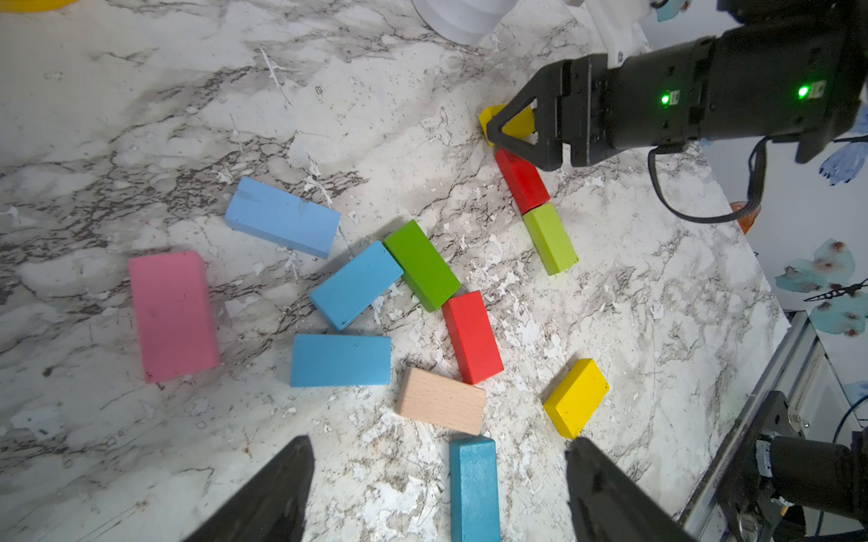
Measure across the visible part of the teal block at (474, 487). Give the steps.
True span ≈ 3.3 cm
Opposite edges: (450, 489), (497, 487)
Span in pixels = √((497 - 450)² + (489 - 487)²) = 47 px
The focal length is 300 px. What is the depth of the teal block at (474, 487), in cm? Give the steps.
Distance = focal length × true span / span in pixels = 300 × 3.3 / 47 = 21.1 cm
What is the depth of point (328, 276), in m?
0.206
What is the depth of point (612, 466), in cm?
7.6
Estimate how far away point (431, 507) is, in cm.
20.1
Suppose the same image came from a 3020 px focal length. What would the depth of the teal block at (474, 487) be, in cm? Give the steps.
Distance = focal length × true span / span in pixels = 3020 × 3.3 / 47 = 212.0 cm
